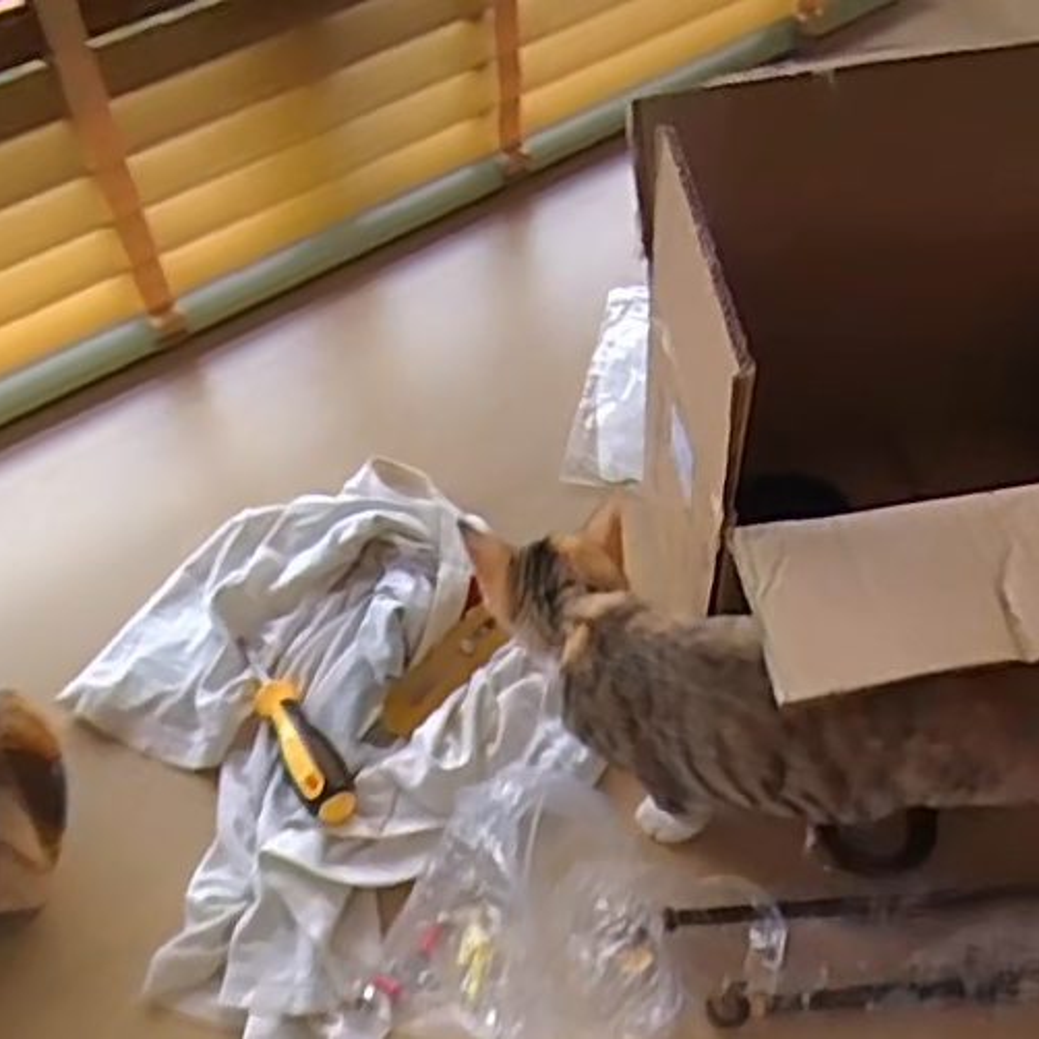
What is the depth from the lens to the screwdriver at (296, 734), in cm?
74.1
